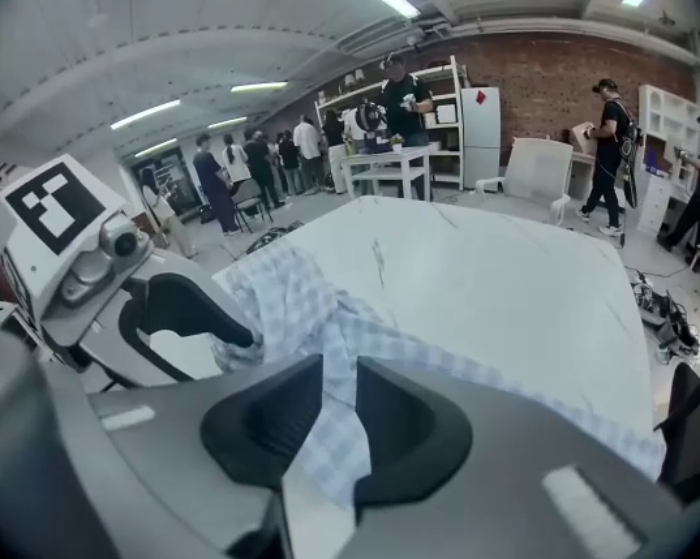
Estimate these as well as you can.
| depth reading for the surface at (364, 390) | 0.10 metres |
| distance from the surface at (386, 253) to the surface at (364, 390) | 0.28 metres |
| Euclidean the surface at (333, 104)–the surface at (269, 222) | 2.85 metres |
